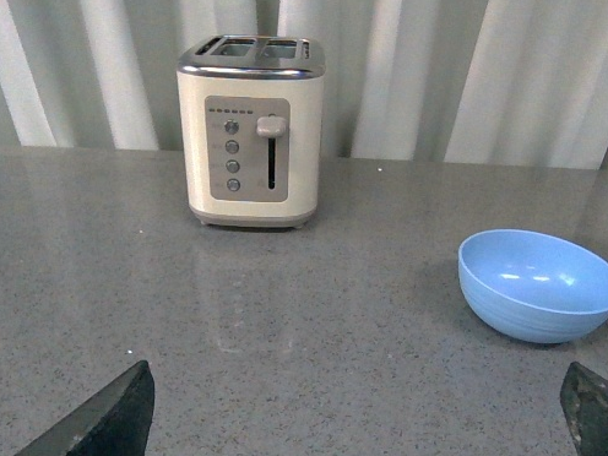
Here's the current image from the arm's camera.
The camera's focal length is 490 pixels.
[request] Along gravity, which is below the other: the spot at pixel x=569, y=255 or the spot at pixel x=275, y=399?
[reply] spot at pixel x=275, y=399
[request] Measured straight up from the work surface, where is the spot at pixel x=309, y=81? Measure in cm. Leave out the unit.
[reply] 17.0
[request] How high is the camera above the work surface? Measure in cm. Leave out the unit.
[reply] 25.5
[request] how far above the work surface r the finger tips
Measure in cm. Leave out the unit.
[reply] 18.4
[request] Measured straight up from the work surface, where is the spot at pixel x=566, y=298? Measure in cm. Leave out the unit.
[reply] 1.8
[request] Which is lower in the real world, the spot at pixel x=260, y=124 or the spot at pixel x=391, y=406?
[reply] spot at pixel x=391, y=406
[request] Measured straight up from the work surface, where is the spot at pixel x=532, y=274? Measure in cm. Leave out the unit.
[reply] 2.2
